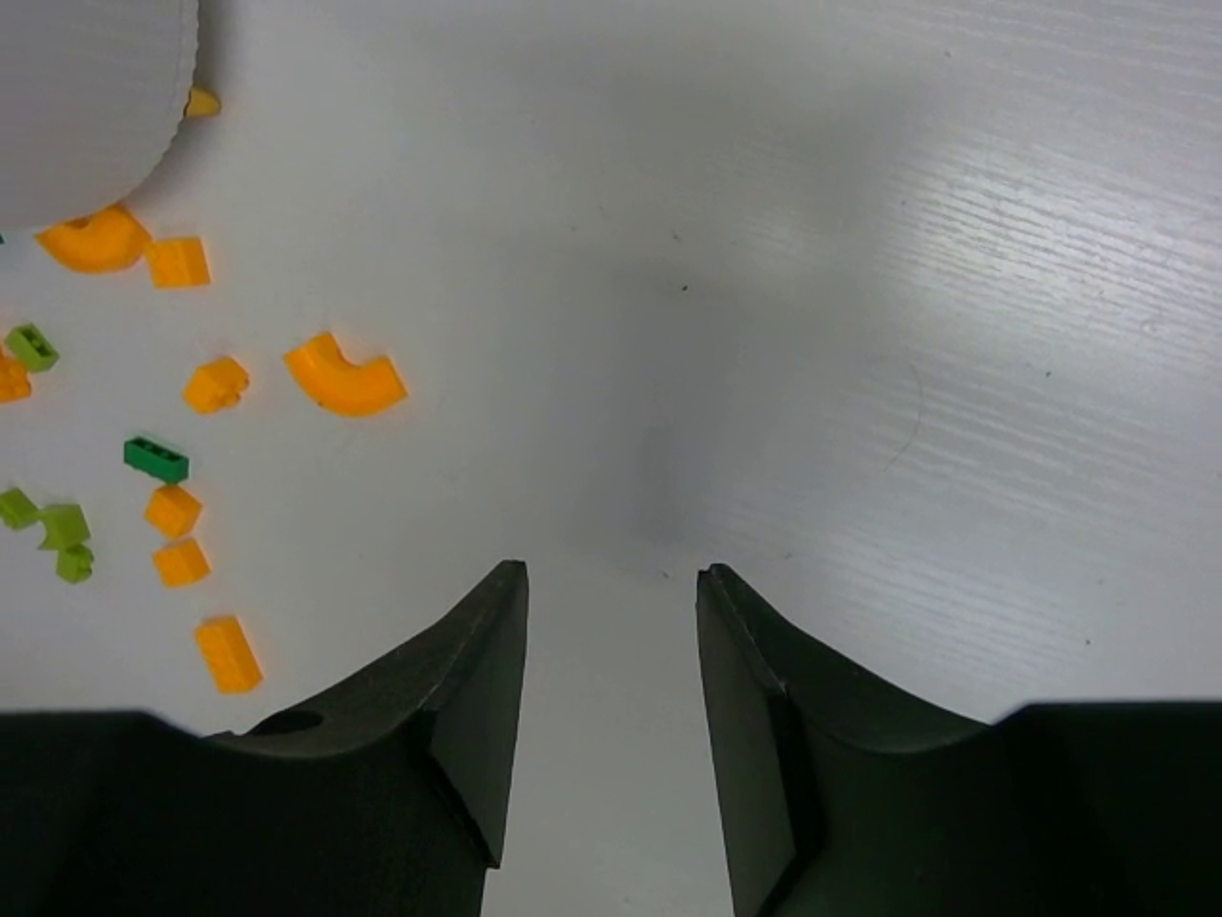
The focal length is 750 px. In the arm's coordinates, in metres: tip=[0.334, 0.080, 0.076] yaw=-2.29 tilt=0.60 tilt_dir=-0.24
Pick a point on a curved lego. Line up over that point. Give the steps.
Curved lego: at (350, 390)
Where the gripper would land: (701, 444)
Gap right in the picture ≈ -0.119 m
Gap up in the picture ≈ 0.011 m
Picture right, in the arm's axes = (cos(yaw), sin(yaw)) = (cos(-2.29), sin(-2.29)) = (-0.659, -0.752)
Picture up, in the arm's axes = (-sin(yaw), cos(yaw)) = (0.752, -0.659)
Move = gap right × picture right + gap up × picture up = -0.119 × (-0.659, -0.752) + 0.011 × (0.752, -0.659) = (0.087, 0.082) m
New position = tip + move = (0.334, 0.080) + (0.087, 0.082) = (0.421, 0.162) m
Length of the move = √(0.087² + 0.082²) = 0.120 m
Lined up to begin with (within 0.02 m)? 0.120 ≥ 0.02, so no
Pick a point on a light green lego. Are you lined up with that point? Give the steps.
Light green lego: at (20, 511)
Where the gripper would land: (701, 444)
Gap right in the picture ≈ -0.296 m
Gap up in the picture ≈ -0.054 m
Picture right, in the arm's axes = (cos(yaw), sin(yaw)) = (cos(-2.29), sin(-2.29)) = (-0.659, -0.752)
Picture up, in the arm's axes = (-sin(yaw), cos(yaw)) = (0.752, -0.659)
Move = gap right × picture right + gap up × picture up = -0.296 × (-0.659, -0.752) + (-0.054) × (0.752, -0.659) = (0.154, 0.258) m
New position = tip + move = (0.334, 0.080) + (0.154, 0.258) = (0.488, 0.338) m
Length of the move = √(0.154² + 0.258²) = 0.300 m
Lined up (within 0.02 m)? 0.300 ≥ 0.02, so no
